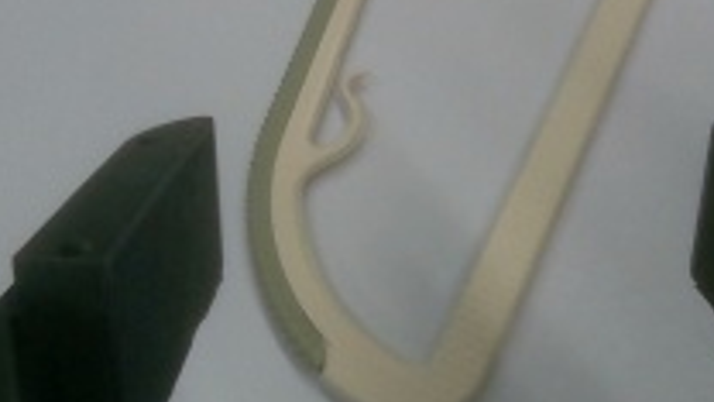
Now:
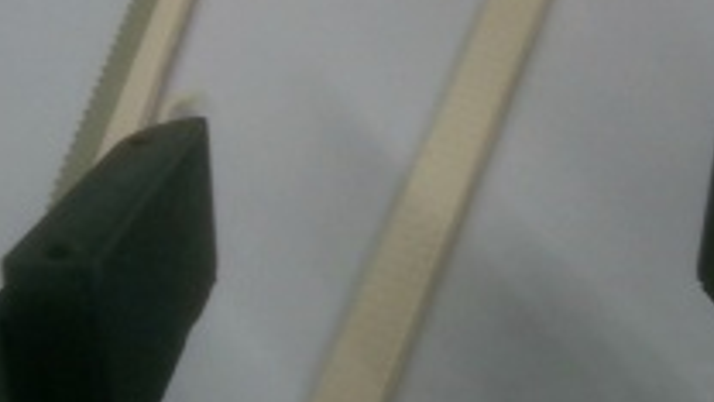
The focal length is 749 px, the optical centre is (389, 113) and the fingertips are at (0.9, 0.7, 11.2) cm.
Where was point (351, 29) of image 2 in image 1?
[487, 31]
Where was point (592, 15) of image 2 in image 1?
[676, 31]
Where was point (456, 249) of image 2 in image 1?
[570, 197]
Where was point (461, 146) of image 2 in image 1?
[575, 121]
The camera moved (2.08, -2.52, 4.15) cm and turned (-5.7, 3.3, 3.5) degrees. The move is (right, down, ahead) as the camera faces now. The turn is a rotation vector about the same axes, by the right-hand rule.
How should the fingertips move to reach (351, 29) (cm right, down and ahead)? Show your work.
In image 1: (487, 31)
Lens distortion: small
With the camera's turn undone = (487, 31) rotated by (5.7, -3.3, -3.5) degrees = (437, -49)
Disparity in x = 437 - 351 = 86 px
Pixels from centre = 437 - 389 = 48 px
Depth = (focal length * move right - pixels from centre * move ahead) / disparity = (749 * 2.08 - 48 * 4.15) / 86 = (1557.92 - 199.2) / 86 = 1358.72 / 86 = 15.8 cm
Right of the camera = (x - centre x) * depth / focal length = (351 - 389) * 15.8 / 749 = -0.8 cm
Down from the camera = (y - centre y) * depth / focal length = (29 - 113) * 15.8 / 749 = -1.8 cm
Offset = (right, down, depth) - fingertips = (-0.8, -1.8, 15.8) - (0.9, 0.7, 11.2) = (-1.7, -2.5, 4.6) cm
Would the fingertips close on that exact spot? no
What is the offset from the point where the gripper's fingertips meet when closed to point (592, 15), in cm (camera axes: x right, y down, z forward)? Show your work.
In image 1: (676, 31)
Lens distortion: small
With the camera's turn undone = (676, 31) rotated by (5.7, -3.3, -3.5) degrees = (624, -59)
Disparity in y = -59 - 15 = -74 px
Pixels from centre = -59 - 113 = -172 px
Depth = (focal length * move down - pixels from centre * move ahead) / disparity = (749 * (-2.52) - (-172) * 4.15) / (-74) = (-1887.48 - (-713.8)) / (-74) = -1173.68 / (-74) = 15.9 cm
Right of the camera = (x - centre x) * depth / focal length = (592 - 389) * 15.9 / 749 = 4.3 cm
Down from the camera = (y - centre y) * depth / focal length = (15 - 113) * 15.9 / 749 = -2.1 cm
Offset = (right, down, depth) - fingertips = (4.3, -2.1, 15.9) - (0.9, 0.7, 11.2) = (3.4, -2.8, 4.7) cm
Would the fingertips close on that exact spot? no
